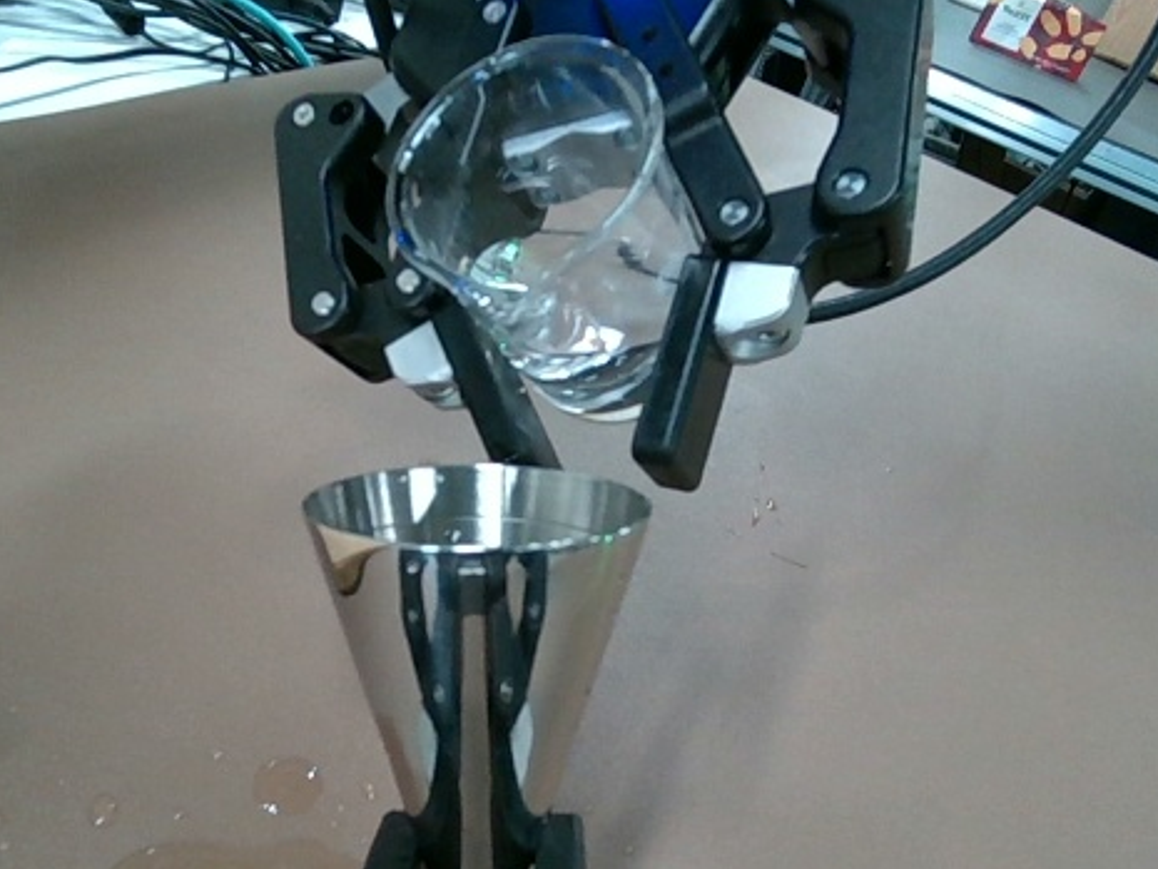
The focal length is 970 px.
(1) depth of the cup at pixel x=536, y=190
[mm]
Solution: 184 mm
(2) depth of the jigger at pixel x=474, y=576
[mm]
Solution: 111 mm
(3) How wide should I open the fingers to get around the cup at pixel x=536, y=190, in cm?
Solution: 5.9 cm
